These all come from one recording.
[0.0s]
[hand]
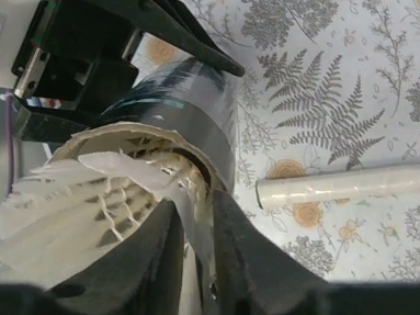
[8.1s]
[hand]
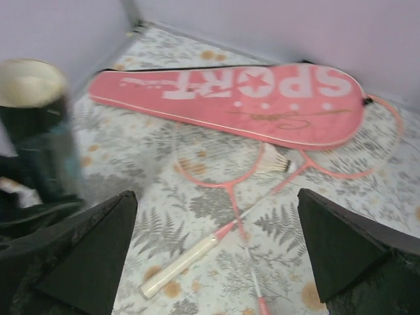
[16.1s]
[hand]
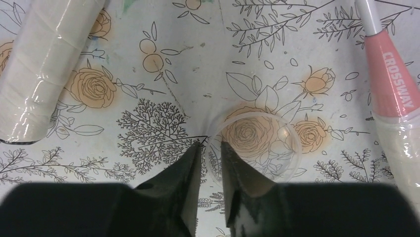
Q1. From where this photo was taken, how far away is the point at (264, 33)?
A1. 12.6 cm

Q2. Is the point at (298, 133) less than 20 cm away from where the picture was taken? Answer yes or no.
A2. Yes

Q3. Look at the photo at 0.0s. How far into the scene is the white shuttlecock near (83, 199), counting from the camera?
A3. 15.1 cm

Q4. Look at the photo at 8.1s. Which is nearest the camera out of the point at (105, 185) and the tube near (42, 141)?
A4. The tube near (42, 141)

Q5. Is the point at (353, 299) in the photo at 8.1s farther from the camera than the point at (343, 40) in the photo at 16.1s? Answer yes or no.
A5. No

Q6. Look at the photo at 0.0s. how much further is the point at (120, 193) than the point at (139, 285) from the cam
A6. 7.8 cm

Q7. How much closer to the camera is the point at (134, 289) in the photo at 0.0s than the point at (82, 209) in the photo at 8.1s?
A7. 32.2 cm

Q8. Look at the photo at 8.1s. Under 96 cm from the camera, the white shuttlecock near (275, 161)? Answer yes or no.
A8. Yes

